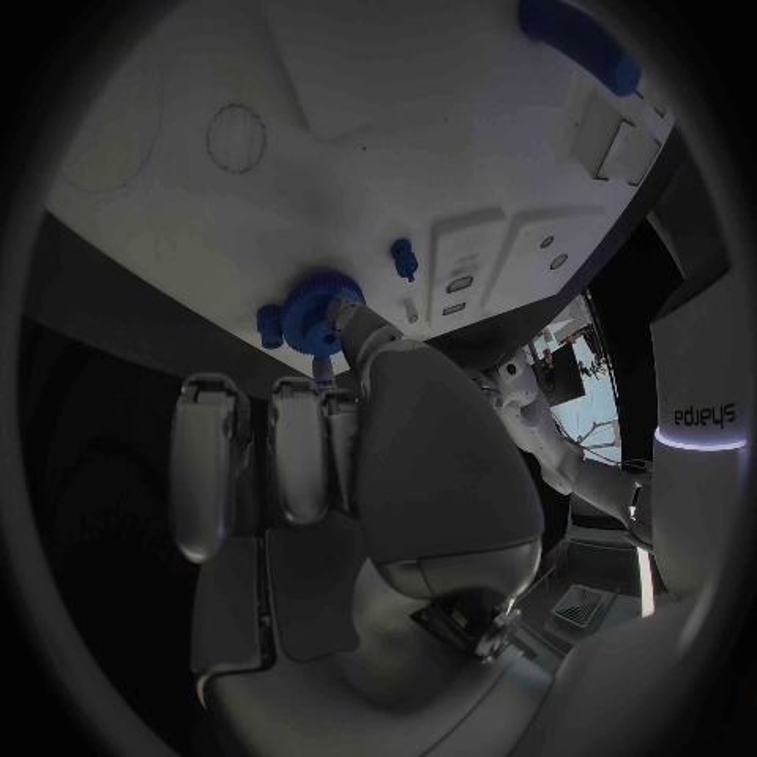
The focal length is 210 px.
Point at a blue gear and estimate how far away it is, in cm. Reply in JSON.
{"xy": [303, 314], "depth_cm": 13.6}
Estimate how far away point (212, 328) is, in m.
0.137
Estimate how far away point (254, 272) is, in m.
0.107
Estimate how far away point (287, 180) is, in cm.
7.1
